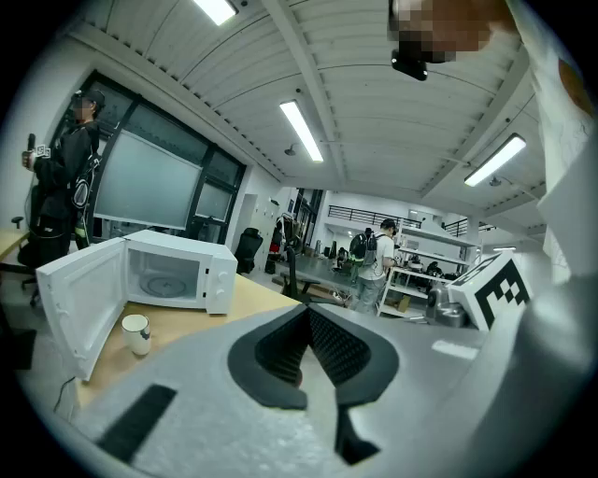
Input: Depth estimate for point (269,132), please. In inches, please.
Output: 87.7 inches
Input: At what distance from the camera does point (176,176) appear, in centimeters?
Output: 185.0 centimeters
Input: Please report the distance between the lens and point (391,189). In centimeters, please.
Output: 284.7 centimeters
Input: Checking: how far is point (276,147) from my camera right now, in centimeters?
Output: 267.2 centimeters
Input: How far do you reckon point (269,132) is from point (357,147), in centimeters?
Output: 161.3 centimeters
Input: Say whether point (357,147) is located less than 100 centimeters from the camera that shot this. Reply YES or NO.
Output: NO
